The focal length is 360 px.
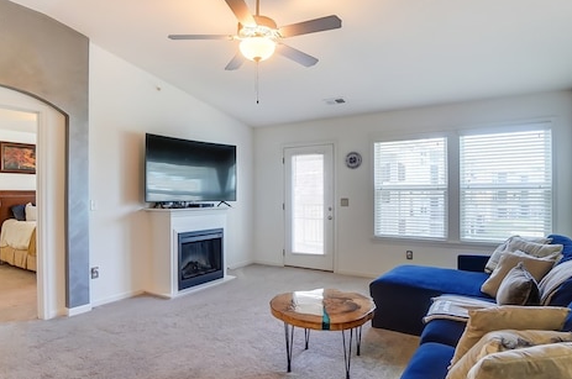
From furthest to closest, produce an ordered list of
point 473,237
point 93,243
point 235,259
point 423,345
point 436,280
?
point 235,259 → point 473,237 → point 93,243 → point 436,280 → point 423,345

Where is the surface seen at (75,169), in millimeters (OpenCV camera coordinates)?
(-2202, -206, 3692)

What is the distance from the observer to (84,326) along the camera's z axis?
3.31 m

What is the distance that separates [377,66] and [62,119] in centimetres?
334

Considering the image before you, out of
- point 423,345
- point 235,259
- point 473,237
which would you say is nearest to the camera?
point 423,345

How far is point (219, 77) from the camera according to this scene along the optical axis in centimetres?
440

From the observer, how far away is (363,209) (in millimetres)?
5335

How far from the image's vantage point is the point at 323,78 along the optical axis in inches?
166

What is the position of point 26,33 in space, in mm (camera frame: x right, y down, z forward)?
(-2434, -1456, 3312)

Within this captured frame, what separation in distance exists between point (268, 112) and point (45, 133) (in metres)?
3.01

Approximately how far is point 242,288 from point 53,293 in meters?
2.12

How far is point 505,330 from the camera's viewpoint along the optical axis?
1468 millimetres

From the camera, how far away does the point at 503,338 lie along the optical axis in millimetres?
1258

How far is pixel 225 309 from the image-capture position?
12.6ft

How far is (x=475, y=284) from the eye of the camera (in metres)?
3.15

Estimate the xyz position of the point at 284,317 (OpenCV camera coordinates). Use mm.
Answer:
(-12, 833, 2317)

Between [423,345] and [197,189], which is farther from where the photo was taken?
[197,189]

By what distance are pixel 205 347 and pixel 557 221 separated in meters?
4.11

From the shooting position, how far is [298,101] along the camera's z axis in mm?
5007

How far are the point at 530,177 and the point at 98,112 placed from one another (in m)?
5.07

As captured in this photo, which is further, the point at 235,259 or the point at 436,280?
the point at 235,259

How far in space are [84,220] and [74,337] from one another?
48.9 inches

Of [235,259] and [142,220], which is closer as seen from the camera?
[142,220]
